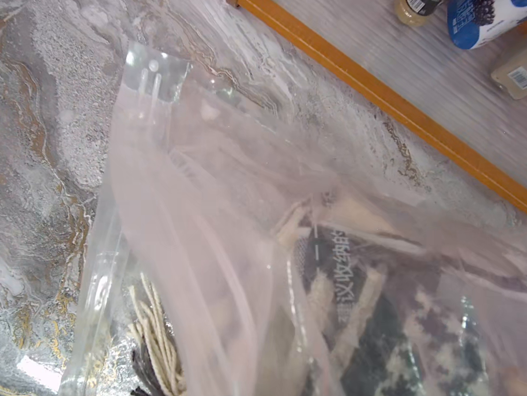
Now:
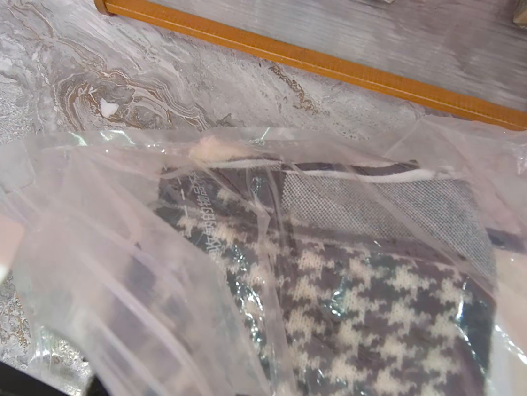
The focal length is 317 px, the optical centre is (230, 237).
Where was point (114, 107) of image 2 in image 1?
[215, 112]
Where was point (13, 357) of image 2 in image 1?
[42, 369]
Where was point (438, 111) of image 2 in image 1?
out of view
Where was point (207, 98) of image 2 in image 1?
[315, 134]
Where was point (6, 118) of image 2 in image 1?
[88, 83]
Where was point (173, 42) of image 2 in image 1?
[292, 60]
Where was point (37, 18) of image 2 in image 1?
out of view
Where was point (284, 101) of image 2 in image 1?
[391, 163]
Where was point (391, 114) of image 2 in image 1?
[486, 208]
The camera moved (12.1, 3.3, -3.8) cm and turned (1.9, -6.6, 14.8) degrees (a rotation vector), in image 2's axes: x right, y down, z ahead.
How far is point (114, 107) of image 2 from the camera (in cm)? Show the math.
In image 1: (215, 112)
Lens distortion: small, but non-square pixels can throw off triangulation
Estimated depth ≈ 34.9 cm
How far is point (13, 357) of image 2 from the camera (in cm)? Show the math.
In image 1: (42, 369)
Lens distortion: small, but non-square pixels can throw off triangulation
Estimated depth ≈ 31.6 cm
